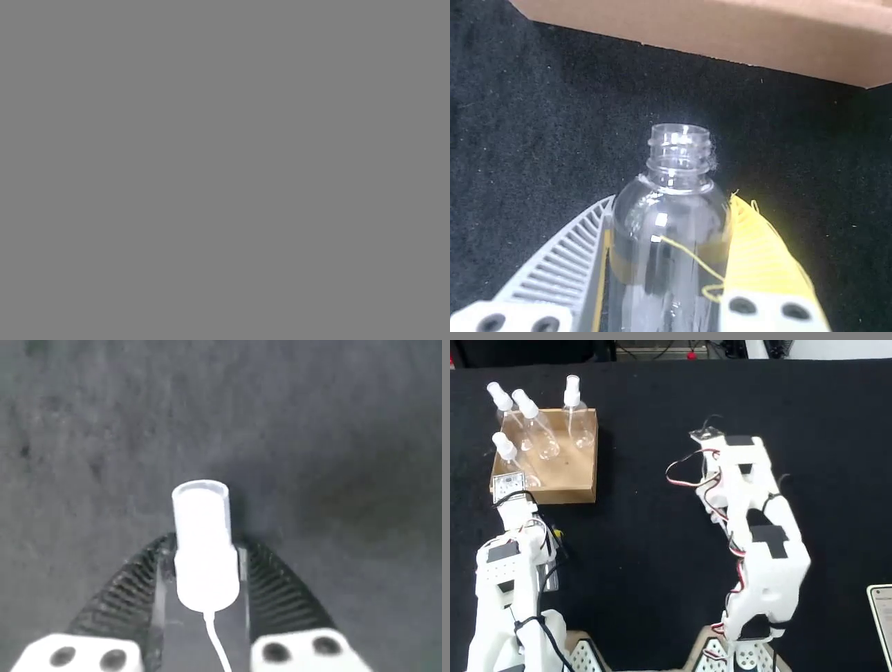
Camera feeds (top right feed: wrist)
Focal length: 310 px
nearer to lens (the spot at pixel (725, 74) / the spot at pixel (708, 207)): The spot at pixel (708, 207).
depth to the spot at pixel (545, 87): 6 inches.
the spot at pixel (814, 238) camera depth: 6 inches.
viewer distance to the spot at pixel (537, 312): 3 inches.
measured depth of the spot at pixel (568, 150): 6 inches.
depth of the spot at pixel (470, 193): 6 inches.
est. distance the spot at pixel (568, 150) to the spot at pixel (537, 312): 4 inches.
